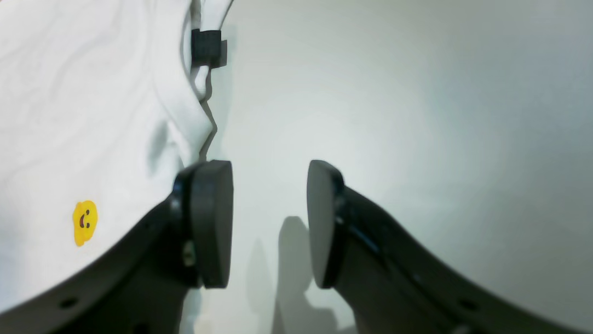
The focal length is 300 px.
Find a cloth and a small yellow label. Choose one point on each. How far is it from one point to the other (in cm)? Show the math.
Cloth: at (74, 124), depth ≈ 23.7 cm
Small yellow label: at (86, 210), depth ≈ 22.7 cm
Offset in the image plane ≈ 7.0 cm
Depth offset = 23.7 − 22.7 = 1.0 cm
Distance = √(offset in the image plane² + depth offset²) = √(7.0² + 1.0²) = 7.1 cm
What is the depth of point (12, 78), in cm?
26.0
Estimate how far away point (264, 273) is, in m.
0.190
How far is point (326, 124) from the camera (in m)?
0.187
